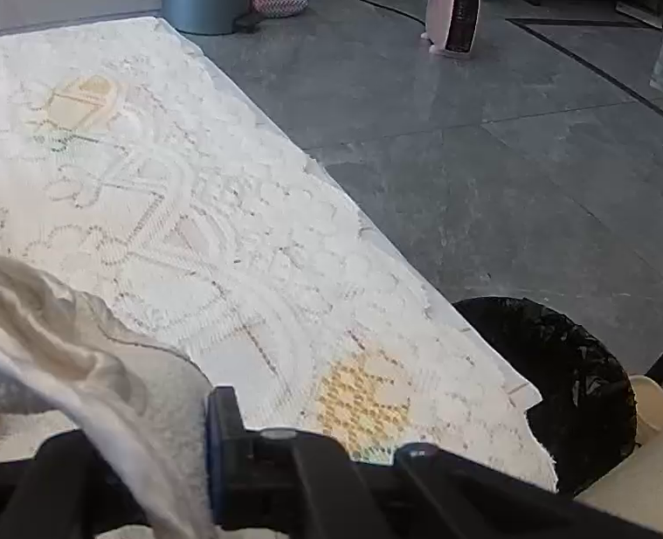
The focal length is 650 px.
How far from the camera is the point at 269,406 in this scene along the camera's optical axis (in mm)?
286

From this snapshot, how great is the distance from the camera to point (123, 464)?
85 millimetres

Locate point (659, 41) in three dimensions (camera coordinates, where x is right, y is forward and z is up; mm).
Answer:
(1539, 2588, 986)

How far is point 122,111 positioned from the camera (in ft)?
1.519

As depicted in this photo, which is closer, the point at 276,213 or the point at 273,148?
the point at 276,213

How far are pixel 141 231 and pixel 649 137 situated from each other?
5.531ft

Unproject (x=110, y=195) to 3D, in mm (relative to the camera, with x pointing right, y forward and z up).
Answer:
(-133, 381, 45)

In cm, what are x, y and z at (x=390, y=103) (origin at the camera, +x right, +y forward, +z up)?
(14.3, 149.4, 38.1)

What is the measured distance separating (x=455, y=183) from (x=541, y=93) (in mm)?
657

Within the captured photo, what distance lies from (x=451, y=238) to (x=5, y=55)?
80.9cm

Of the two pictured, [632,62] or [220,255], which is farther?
[632,62]

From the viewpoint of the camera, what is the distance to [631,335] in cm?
102.4

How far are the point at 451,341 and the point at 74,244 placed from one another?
0.211m

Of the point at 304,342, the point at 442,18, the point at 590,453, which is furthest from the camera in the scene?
the point at 442,18

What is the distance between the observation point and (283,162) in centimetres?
44.1

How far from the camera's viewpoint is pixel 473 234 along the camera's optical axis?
3.786 ft

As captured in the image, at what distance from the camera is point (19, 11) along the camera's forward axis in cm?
150.1

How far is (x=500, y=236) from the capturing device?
3.832 feet

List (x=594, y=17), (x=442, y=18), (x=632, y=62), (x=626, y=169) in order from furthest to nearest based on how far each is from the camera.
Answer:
(x=594, y=17) → (x=632, y=62) → (x=442, y=18) → (x=626, y=169)

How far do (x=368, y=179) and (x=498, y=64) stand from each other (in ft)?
2.820

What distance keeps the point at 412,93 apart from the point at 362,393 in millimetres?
1367

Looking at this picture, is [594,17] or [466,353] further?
[594,17]

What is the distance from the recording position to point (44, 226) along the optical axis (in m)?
0.349
